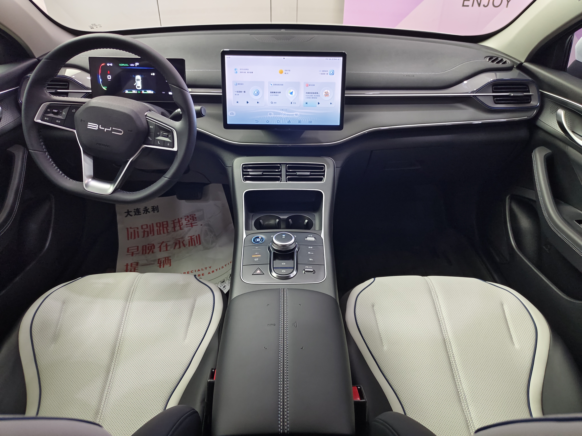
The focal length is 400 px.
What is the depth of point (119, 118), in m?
0.847
